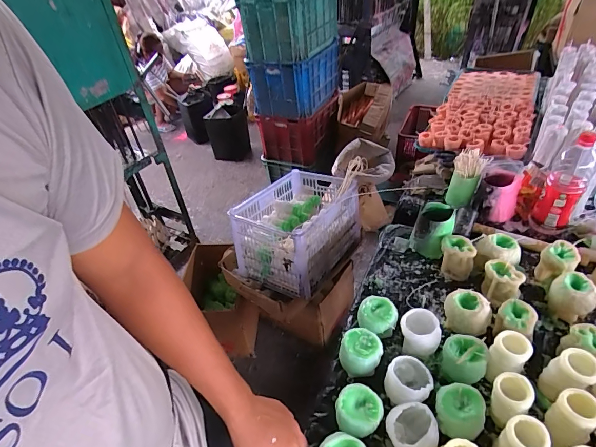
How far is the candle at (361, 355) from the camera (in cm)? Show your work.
Endpoints: (360, 327), (360, 377)
Actual size ≈ 9.0 cm
Size in the image = 377 − 327 = 50 px
Focal length ≈ 350 px
Distance from the camera = focal length × actual size / size in the image = 350 × 9.0 / 50 = 63.0 cm
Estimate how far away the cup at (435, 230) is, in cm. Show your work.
Endpoints: (445, 203), (421, 255)
Actual size ≈ 13.7 cm
Size in the image = √((445 − 421)² + (255 − 203)²) = 57 px
Distance from the camera = focal length × actual size / size in the image = 350 × 13.7 / 57 = 84.1 cm
